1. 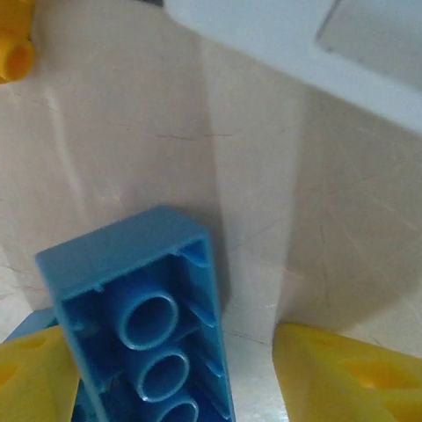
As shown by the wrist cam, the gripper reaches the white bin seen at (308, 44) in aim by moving up.
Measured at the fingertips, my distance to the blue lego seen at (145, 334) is 23 mm.
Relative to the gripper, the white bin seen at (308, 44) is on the right.
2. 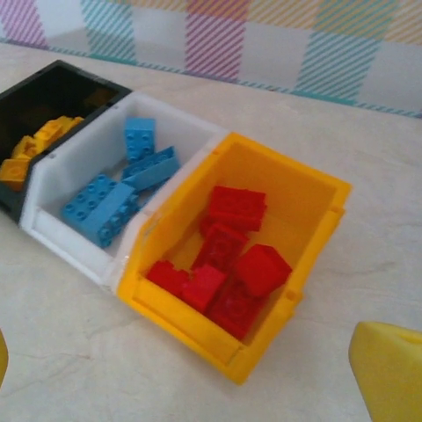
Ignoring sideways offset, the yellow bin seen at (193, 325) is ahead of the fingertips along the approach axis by 124 mm.
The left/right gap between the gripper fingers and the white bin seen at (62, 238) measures 100 mm left.
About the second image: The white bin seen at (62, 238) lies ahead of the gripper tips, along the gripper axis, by 197 mm.
